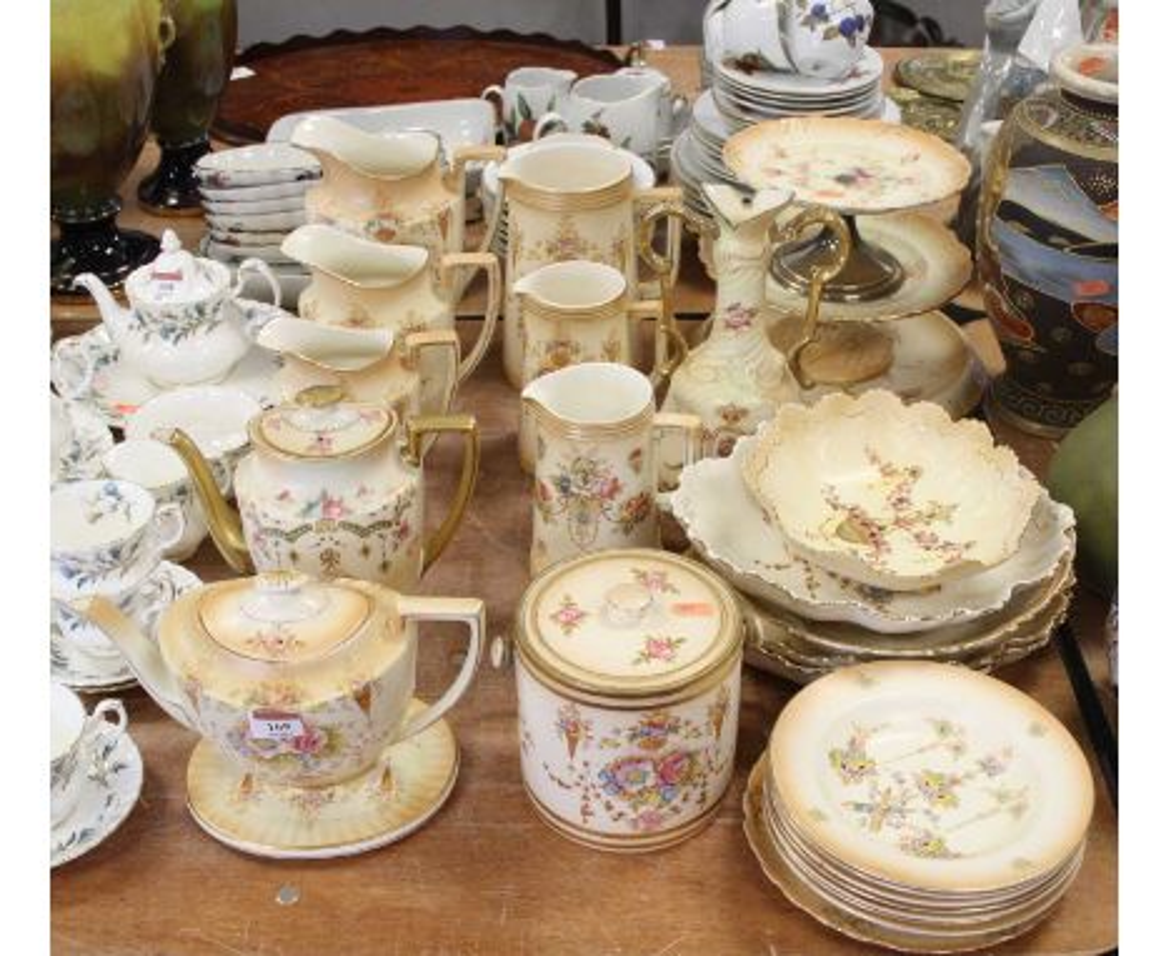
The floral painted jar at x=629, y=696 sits 1.4 m from the camera.
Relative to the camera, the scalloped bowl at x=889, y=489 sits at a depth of 1.7 m.
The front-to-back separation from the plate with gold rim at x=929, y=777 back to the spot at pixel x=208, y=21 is 0.7 m.
